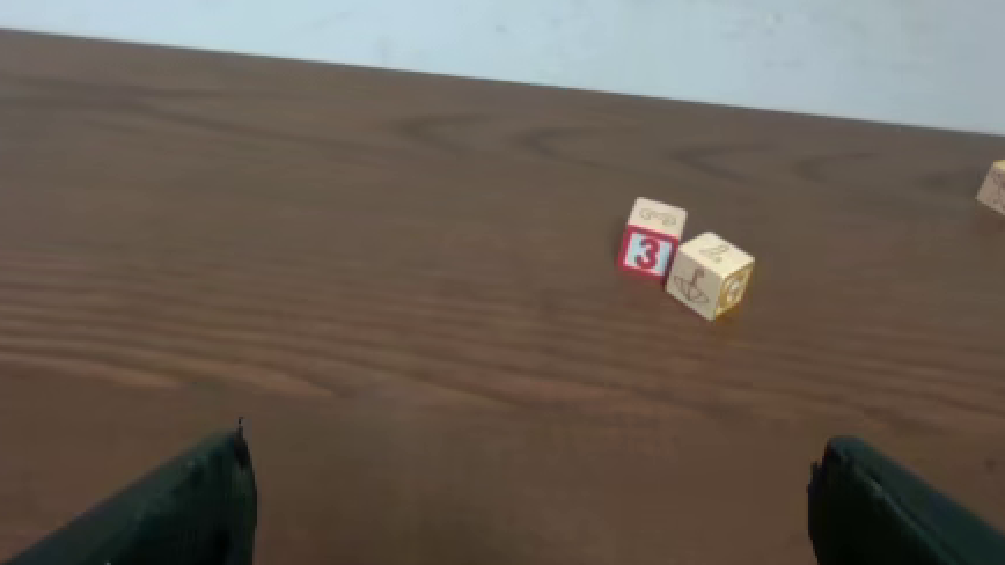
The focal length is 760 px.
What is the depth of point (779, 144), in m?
0.576
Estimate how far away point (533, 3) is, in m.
0.572
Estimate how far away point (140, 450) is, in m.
0.279
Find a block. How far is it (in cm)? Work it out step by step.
Location: (712, 265)
Edge pixels: (677, 256), (743, 296)
Size in the image = √((743 - 677)² + (296 - 256)²) = 77 px
True size ≈ 4.1 cm
Distance from the camera = focal length · true size / size in the image = 760 · 4.1 / 77 = 40.5 cm
